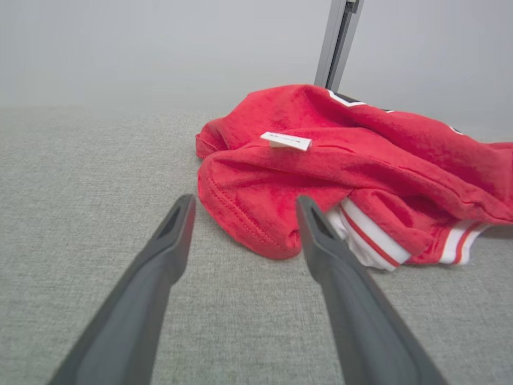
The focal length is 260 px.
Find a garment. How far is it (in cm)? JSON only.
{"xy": [412, 186], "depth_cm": 16.5}
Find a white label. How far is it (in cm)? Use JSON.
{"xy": [279, 139], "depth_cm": 15.7}
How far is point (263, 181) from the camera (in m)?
0.171
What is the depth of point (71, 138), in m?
0.275
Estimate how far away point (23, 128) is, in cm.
29.4
